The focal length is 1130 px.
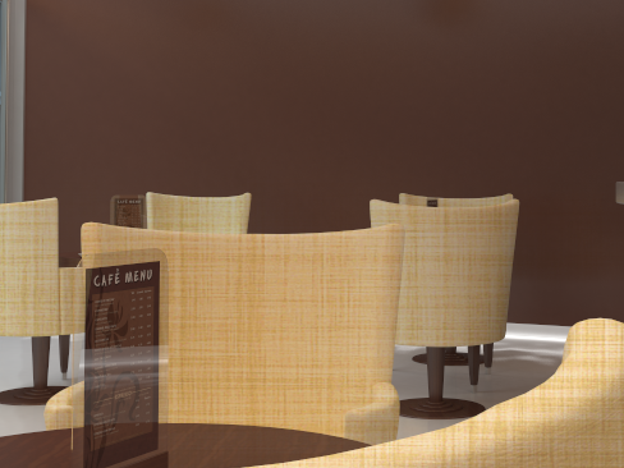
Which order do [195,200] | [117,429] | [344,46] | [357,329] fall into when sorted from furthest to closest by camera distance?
[344,46] → [195,200] → [357,329] → [117,429]

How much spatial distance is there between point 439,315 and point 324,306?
8.53 ft

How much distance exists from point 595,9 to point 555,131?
87 centimetres

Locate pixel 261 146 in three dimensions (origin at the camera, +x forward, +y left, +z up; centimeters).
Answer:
(854, 38, 66)

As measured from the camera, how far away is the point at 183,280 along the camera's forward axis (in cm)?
270

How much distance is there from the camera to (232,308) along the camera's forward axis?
8.91 feet

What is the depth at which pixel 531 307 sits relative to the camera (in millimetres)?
7884

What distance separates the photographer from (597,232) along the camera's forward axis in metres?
7.62

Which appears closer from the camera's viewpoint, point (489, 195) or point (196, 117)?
point (489, 195)

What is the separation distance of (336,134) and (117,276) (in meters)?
6.80

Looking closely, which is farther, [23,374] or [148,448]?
[23,374]

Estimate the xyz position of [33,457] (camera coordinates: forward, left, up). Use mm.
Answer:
(1850, 435, -348)

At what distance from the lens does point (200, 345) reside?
106 inches

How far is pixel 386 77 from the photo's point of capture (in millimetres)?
8223

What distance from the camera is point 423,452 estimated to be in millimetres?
573

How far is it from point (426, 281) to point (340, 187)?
3.28m

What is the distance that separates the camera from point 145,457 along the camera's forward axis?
66.8 inches

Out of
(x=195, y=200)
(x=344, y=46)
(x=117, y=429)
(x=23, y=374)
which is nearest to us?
(x=117, y=429)

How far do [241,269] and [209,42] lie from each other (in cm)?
610

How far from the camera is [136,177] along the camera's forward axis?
877cm

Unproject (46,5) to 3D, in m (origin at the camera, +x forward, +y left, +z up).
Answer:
(8.86, 2.06, 1.78)

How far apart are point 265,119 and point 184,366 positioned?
595 centimetres

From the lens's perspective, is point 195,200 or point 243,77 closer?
point 195,200
